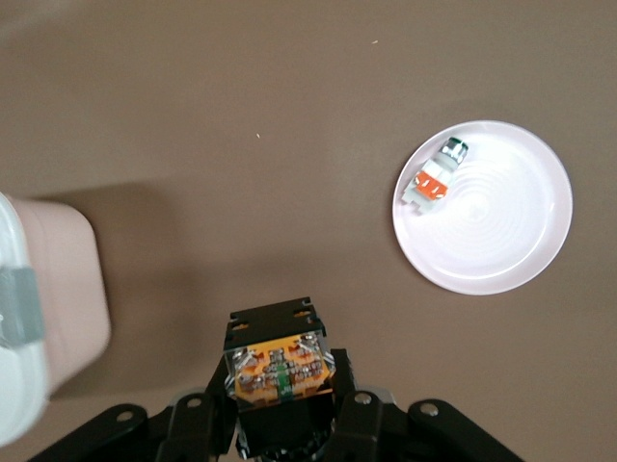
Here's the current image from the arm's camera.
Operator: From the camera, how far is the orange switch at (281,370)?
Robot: 12.6 cm
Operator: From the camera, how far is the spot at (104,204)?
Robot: 45.7 cm
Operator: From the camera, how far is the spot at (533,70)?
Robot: 40.0 cm
